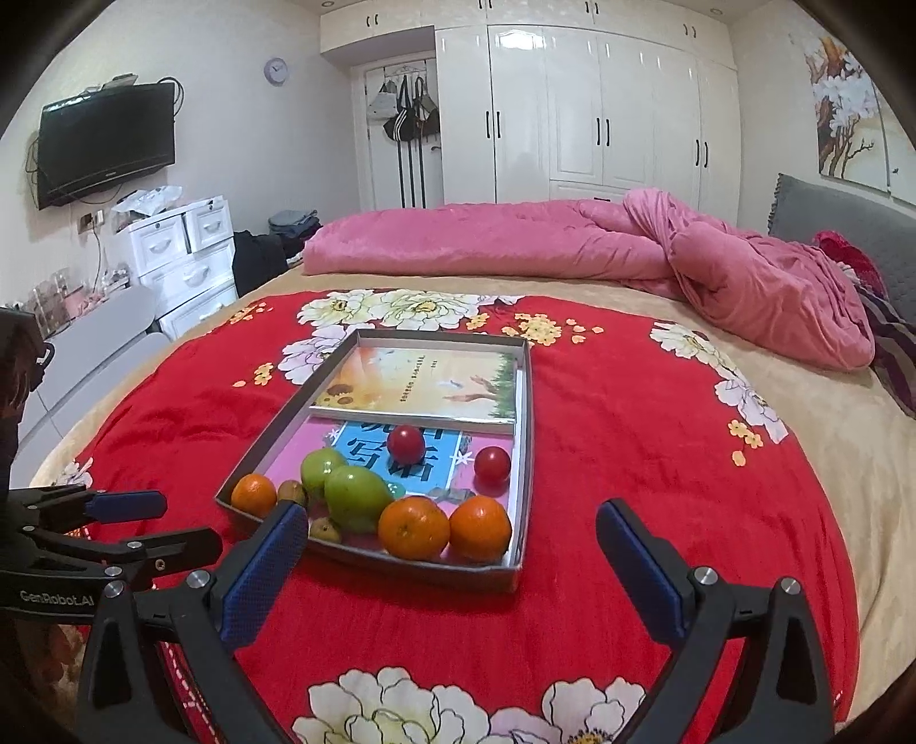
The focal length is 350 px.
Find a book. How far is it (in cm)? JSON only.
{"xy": [383, 383], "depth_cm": 37.4}
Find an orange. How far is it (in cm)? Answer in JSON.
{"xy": [411, 523], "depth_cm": 18.3}
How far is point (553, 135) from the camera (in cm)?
193.0
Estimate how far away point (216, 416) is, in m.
0.34
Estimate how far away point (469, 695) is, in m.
0.14
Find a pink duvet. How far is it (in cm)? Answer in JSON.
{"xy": [688, 262], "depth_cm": 51.1}
